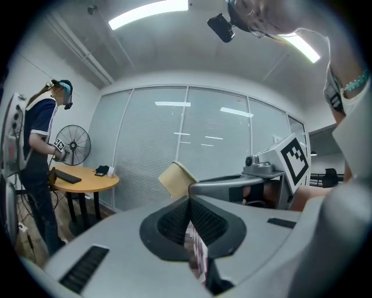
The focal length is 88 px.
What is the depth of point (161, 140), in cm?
122.4
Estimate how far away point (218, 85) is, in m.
1.305
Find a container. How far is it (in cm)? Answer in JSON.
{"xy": [175, 179], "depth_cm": 13.5}
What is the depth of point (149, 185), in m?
1.154
